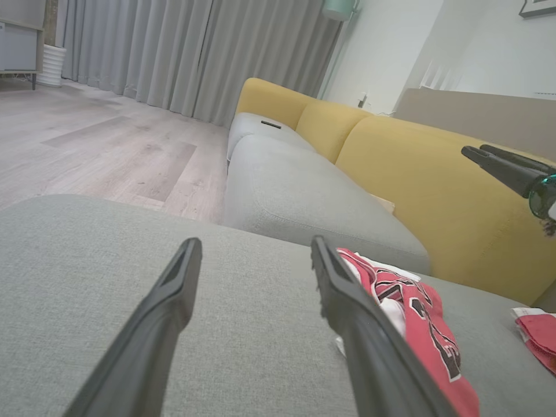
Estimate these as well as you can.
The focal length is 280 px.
The Euclidean distance from the point at (393, 335) to the garment near (424, 318) measures 0.26 metres.
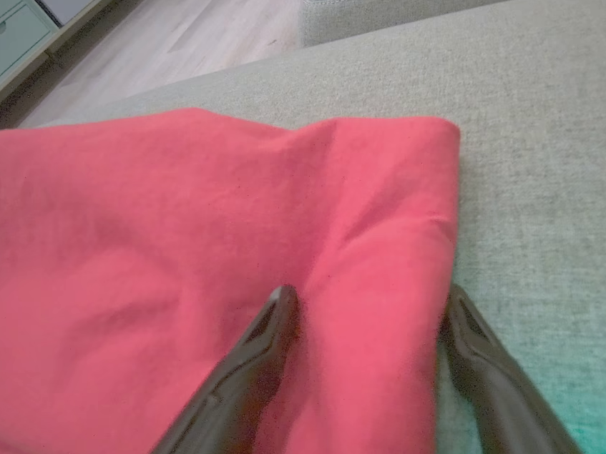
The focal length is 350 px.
The Euclidean distance from the point at (231, 18) to the point at (234, 90) measures 1.61 metres.
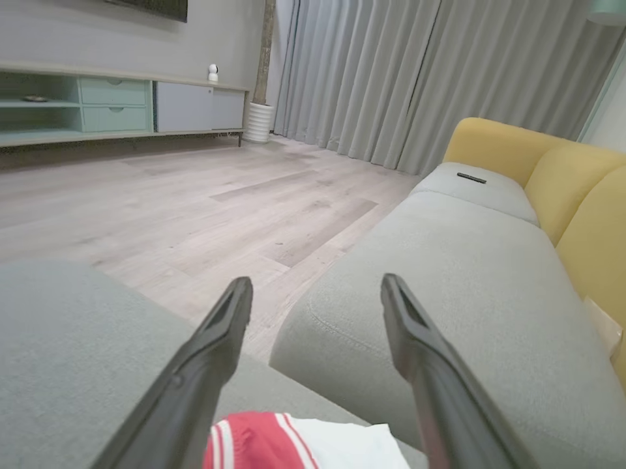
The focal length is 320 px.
The Euclidean distance from the point at (344, 428) to the point at (220, 70) measures 3.30 metres.
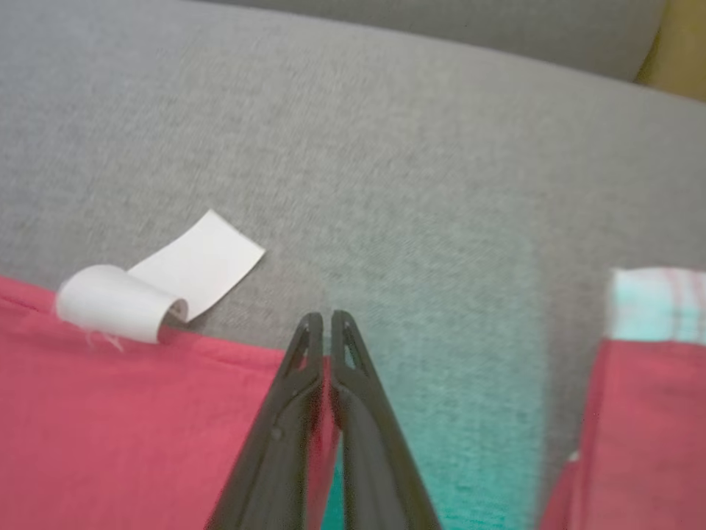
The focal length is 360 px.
The Euclidean distance from the point at (605, 115) to the white label near (159, 291) measures 0.20 metres.
